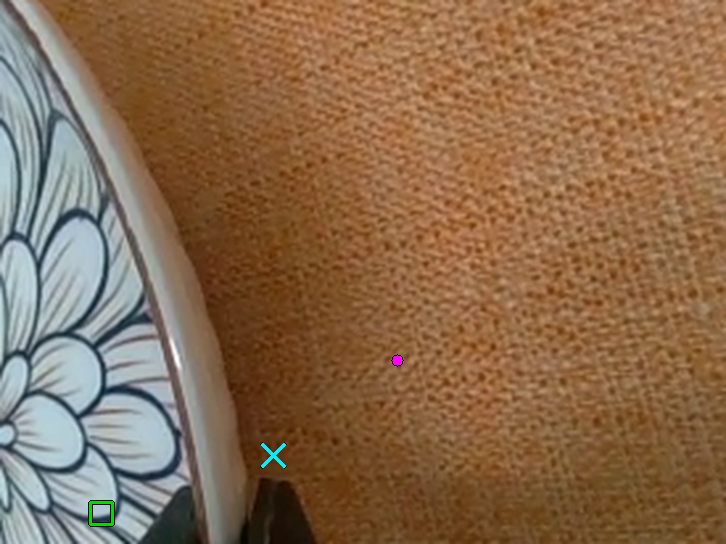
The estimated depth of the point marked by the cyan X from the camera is 7.0 in.
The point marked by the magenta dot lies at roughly 6.3 in from the camera.
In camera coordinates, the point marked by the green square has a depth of 7.1 in.
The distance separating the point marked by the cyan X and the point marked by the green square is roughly 1.3 in.
